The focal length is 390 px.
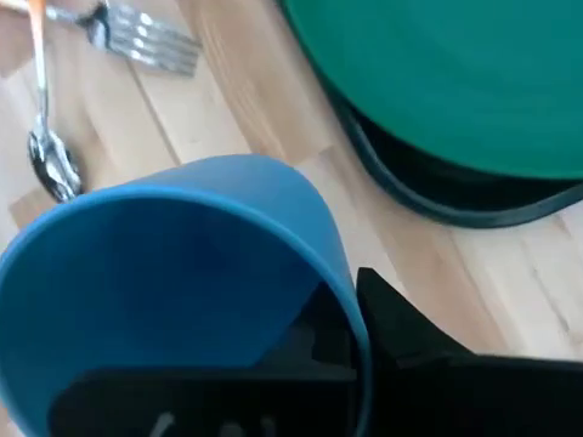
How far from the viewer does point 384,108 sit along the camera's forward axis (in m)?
0.187

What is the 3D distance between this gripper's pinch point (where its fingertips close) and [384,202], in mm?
119

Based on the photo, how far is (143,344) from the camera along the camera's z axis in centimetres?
12.7

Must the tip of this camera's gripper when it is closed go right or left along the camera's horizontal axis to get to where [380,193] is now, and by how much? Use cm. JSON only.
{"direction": "right", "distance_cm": 3.6}

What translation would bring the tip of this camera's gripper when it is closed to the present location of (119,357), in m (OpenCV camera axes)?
(-0.065, 0.022, 0.009)

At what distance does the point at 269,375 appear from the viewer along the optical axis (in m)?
0.035

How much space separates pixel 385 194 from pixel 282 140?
2.62 inches

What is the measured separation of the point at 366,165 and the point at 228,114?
0.087 metres

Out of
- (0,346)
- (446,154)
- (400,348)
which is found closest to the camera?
(400,348)

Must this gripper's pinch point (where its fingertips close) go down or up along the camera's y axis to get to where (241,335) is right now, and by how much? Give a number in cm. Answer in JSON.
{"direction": "down", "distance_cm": 2.3}

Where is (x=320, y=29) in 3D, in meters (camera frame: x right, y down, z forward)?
(0.014, -0.092, 0.193)

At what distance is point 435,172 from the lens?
198mm

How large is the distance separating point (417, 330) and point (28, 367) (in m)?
0.088

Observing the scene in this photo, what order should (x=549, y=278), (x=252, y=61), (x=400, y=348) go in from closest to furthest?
(x=400, y=348) < (x=549, y=278) < (x=252, y=61)

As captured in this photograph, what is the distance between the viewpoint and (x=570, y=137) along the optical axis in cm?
17.5

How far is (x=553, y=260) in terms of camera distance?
0.201 m

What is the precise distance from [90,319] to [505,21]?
0.719 ft

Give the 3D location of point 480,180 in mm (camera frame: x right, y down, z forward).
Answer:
(94, -19, 193)

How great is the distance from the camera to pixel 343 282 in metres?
0.074

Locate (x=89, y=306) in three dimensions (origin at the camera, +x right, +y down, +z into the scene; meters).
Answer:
(-0.058, 0.025, 0.115)

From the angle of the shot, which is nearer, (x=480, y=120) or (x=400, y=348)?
(x=400, y=348)

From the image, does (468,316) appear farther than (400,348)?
Yes

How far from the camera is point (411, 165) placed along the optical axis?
20.1 centimetres

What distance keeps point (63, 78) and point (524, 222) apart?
0.945 ft

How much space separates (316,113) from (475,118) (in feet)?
0.272

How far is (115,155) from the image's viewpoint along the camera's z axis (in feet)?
0.840

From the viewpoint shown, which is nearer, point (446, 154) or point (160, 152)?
point (446, 154)
